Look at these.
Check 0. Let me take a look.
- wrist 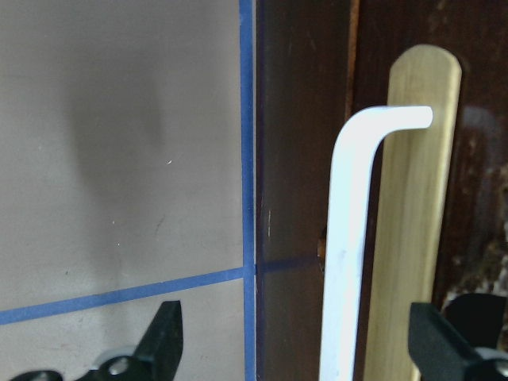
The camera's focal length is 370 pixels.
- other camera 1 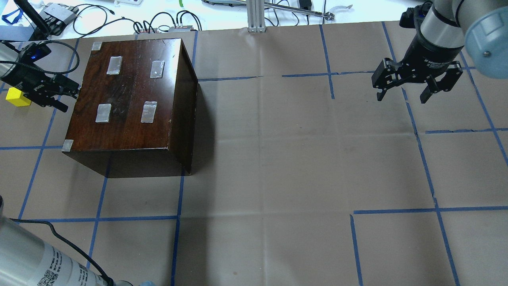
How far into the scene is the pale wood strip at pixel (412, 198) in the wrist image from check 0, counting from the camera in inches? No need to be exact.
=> roughly 5 in
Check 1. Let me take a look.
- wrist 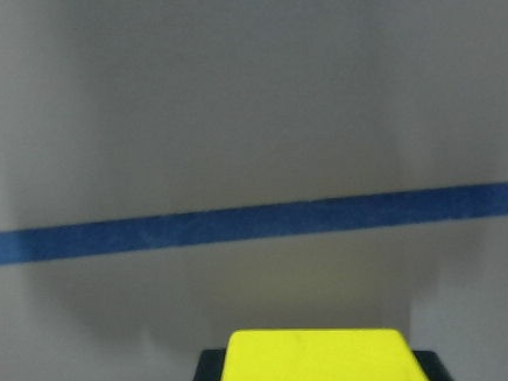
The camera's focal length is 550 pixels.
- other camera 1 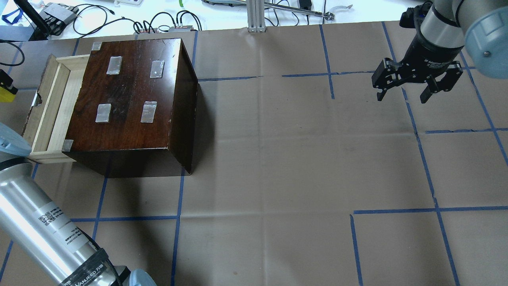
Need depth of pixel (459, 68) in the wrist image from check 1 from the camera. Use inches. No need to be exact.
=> roughly 6 in
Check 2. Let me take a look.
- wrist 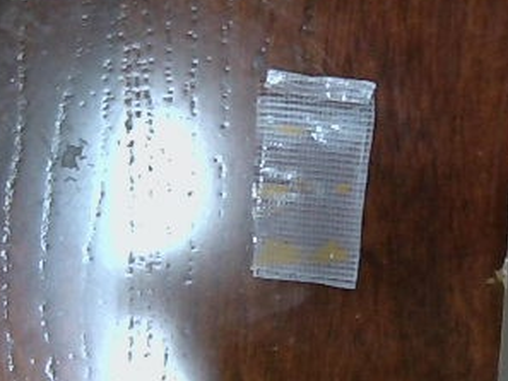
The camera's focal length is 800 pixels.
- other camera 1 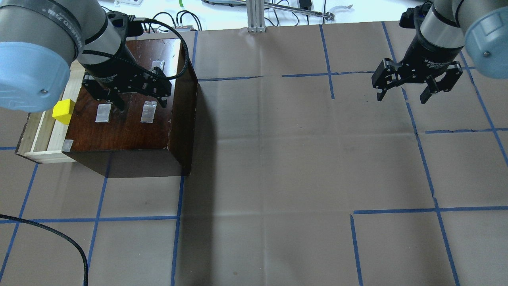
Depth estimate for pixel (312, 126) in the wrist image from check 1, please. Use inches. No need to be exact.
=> roughly 6 in
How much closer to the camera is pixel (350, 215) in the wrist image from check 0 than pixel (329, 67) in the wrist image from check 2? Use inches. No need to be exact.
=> 4 in
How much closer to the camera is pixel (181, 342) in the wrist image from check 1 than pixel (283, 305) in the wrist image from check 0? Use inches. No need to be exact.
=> 4 in
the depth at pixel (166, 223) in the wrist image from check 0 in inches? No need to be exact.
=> roughly 11 in
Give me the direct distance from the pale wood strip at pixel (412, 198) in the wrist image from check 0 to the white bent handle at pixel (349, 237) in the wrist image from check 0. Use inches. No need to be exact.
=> roughly 1 in
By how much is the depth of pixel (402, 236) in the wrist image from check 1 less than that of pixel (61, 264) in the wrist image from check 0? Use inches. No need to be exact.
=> 4 in
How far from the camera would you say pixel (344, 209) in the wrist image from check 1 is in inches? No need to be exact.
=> roughly 6 in
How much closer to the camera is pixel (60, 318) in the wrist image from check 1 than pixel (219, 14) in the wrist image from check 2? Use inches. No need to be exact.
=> 2 in
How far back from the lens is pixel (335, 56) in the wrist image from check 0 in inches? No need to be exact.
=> roughly 7 in
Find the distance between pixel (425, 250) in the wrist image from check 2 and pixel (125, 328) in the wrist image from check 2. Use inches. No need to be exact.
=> roughly 4 in
